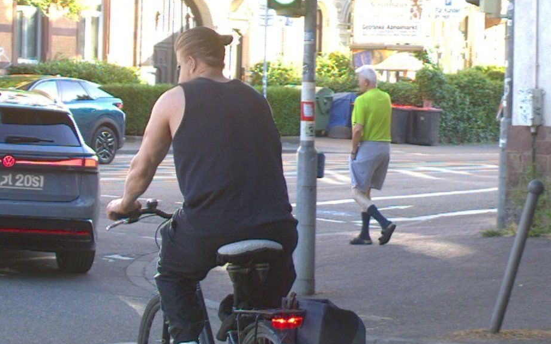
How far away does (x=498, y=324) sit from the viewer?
543 inches

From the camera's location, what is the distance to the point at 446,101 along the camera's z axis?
58770 mm

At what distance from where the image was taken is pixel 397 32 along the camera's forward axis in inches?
2367

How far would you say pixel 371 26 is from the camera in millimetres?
60607

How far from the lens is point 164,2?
57.5 m

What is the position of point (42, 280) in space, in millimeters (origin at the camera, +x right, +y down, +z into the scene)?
(-1904, 879, 16899)

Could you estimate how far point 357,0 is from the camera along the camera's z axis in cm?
6579

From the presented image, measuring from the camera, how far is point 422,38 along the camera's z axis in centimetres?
5963

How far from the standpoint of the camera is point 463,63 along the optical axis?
67901 mm

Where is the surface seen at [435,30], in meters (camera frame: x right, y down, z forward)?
(4.63, -4.07, 59.41)

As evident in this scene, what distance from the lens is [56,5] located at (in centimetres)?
4819
